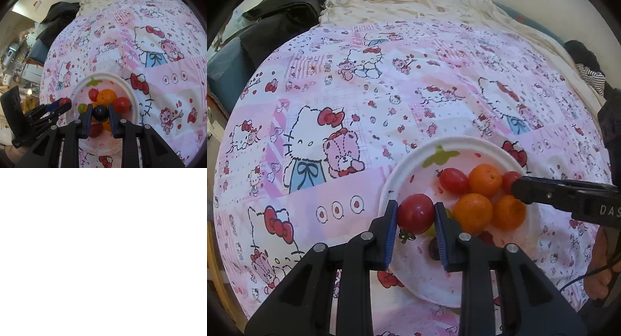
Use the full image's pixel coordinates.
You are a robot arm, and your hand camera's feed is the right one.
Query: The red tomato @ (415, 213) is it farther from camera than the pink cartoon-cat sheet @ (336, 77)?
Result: No
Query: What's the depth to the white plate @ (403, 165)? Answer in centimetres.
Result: 17
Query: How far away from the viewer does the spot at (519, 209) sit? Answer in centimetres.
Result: 15
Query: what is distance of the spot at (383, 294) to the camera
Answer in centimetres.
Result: 12
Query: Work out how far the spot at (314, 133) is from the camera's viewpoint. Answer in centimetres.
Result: 18
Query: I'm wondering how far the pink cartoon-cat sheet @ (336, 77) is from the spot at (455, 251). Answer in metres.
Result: 0.30
